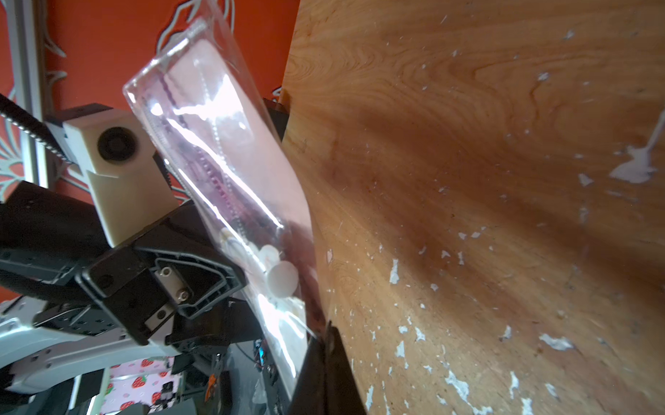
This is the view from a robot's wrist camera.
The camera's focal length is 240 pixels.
Please report the distance between the lens and the point at (446,333). Report lengths in m. Return JSON.
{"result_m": 0.161}
How far off is the point at (70,155) from whoever took this picture? Report lengths in m. Return JSON.
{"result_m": 0.137}
Which of the point at (522,411) and the point at (448,256) is the camera farther from? Return JSON.
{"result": "point at (448,256)"}
